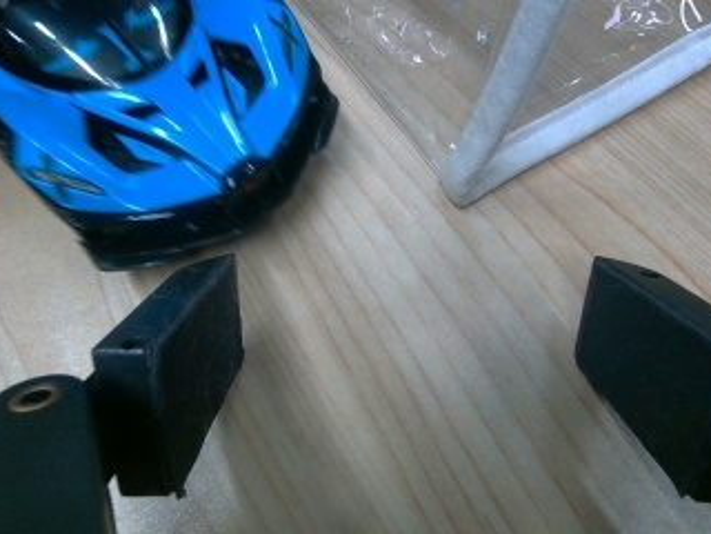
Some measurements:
Prompt: distance pixel (398,470) and pixel (469,94)
[cm]
Response: roughly 10.5 cm

Prompt: How far from the camera would you say pixel (594,423) is (cm)?
Response: roughly 9.7 cm

Prompt: Now find how far pixel (105,172) is from pixel (638,50). [cm]
Response: roughly 15.6 cm

Prompt: Which lies at a shorter distance from the camera: pixel (105,172) or pixel (418,45)?
Response: pixel (105,172)

Prompt: Answer this for the image: pixel (469,94) closer to the camera than pixel (398,470)?
Response: no

Prompt: Give the depth of pixel (638,50) relative to the camera. [cm]
Response: roughly 14.9 cm

Prompt: Estimate the distance that separates pixel (354,228) and pixel (418,45). [cm]
Response: roughly 7.1 cm

